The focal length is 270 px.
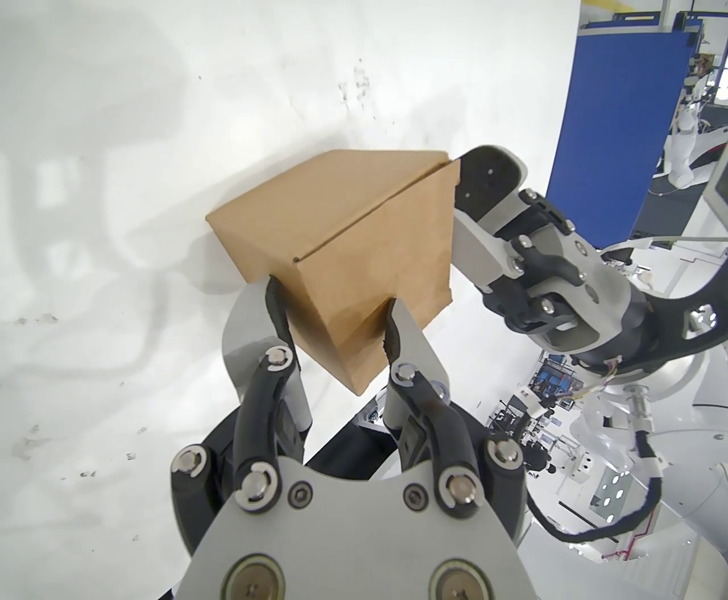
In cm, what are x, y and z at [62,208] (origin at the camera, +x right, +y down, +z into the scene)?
(-10.5, -3.5, 9.0)

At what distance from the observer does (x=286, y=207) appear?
108 mm

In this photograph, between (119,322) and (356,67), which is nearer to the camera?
(119,322)

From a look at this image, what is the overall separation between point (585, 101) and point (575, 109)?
31 millimetres

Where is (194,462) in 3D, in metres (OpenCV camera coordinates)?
(-0.038, 0.037, 0.063)

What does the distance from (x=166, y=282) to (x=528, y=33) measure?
37.9 centimetres

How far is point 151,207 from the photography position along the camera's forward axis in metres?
0.11

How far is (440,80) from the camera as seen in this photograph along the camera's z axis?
0.627 feet

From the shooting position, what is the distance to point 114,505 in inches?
5.76

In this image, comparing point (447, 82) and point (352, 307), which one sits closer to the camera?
point (352, 307)

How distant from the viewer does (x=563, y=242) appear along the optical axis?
152 millimetres

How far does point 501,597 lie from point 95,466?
0.19 metres

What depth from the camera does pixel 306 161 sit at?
0.481 feet

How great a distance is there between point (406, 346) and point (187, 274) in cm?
10.9

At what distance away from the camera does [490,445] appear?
0.232 ft

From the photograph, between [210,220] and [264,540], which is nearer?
[264,540]

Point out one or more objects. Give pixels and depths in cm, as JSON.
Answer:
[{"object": "carton", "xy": [351, 238], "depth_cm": 8.8}]

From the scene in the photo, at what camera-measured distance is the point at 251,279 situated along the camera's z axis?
138 millimetres
